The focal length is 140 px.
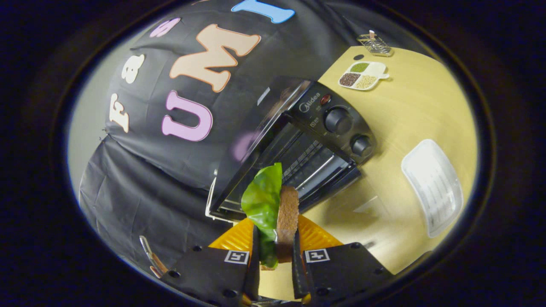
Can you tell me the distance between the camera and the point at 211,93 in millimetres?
515

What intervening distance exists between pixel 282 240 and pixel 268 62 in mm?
657

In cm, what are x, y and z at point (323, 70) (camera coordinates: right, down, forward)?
(22.3, -47.3, 50.0)

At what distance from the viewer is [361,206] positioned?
0.20 m

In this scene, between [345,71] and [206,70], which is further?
[206,70]

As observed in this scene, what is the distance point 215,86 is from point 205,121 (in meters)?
0.22

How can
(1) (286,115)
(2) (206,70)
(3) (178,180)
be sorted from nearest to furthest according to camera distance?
1. (1) (286,115)
2. (2) (206,70)
3. (3) (178,180)

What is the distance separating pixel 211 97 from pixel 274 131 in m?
0.56

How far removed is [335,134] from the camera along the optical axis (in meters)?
0.16

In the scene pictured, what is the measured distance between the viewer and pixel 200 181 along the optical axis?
89.4cm

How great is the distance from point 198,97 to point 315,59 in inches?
22.75

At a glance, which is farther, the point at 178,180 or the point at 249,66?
the point at 178,180

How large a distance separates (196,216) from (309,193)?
888 mm

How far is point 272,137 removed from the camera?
156 mm

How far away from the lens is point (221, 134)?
691 mm

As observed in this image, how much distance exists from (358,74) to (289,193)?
1.533 feet

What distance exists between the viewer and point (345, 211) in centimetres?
22.1

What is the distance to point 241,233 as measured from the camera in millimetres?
94

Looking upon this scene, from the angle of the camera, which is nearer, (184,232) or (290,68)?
(290,68)

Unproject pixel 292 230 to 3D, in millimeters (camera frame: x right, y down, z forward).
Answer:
(12, 59, 89)

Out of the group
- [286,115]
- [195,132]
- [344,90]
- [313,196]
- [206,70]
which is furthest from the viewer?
[195,132]

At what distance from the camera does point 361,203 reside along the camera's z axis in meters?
0.20

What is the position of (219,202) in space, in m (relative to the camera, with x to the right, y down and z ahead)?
(-0.100, 0.088, 0.224)
